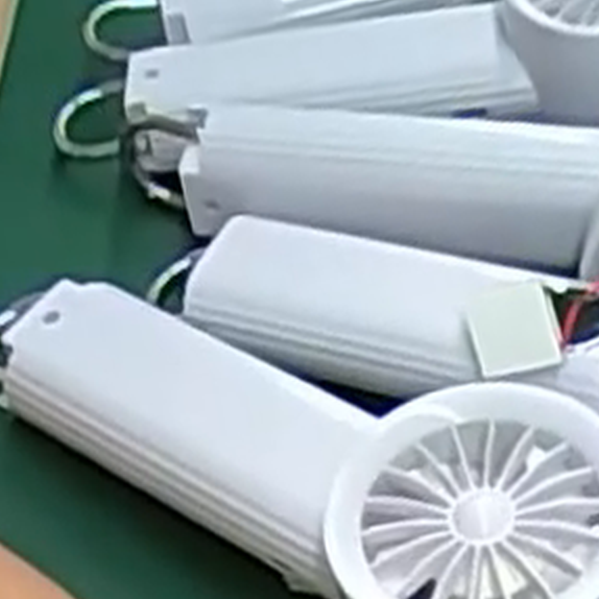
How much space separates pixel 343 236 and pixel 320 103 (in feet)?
0.15

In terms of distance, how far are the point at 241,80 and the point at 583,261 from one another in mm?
122

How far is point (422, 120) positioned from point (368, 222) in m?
0.04

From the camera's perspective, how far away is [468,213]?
400mm

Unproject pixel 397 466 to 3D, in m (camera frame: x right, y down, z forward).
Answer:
(0.020, 0.034, 0.316)

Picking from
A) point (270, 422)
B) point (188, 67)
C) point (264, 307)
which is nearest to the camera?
point (270, 422)

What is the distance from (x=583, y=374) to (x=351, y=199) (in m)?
0.09

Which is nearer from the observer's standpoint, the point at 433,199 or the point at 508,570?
the point at 508,570

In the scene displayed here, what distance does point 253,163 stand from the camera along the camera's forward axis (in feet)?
1.37

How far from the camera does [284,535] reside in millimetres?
330

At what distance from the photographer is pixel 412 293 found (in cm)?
38.6

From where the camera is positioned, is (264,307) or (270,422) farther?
(264,307)

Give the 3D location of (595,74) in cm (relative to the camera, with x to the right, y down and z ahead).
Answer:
(7.9, -6.0, 40.8)

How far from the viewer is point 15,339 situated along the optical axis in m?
0.38

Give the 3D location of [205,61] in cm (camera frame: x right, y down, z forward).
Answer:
(-2.7, -6.8, 45.1)

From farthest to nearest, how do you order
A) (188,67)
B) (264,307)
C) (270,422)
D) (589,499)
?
(188,67) → (264,307) → (270,422) → (589,499)

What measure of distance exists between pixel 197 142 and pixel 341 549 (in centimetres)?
15.7

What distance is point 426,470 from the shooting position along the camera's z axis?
0.32m

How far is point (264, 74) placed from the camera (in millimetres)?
449

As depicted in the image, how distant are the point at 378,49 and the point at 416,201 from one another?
60 millimetres

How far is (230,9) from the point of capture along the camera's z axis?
0.48m

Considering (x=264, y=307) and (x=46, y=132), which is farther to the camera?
(x=46, y=132)

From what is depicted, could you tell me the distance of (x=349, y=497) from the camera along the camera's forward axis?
0.31 meters
